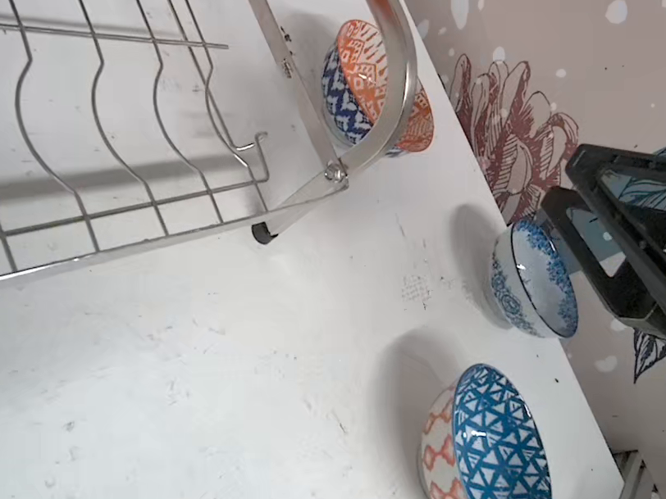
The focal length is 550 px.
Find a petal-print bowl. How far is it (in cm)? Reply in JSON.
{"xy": [526, 298], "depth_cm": 49.4}
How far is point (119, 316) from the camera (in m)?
0.277
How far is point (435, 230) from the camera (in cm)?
53.8
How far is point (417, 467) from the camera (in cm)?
38.9
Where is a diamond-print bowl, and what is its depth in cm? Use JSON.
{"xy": [483, 455], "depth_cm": 42.1}
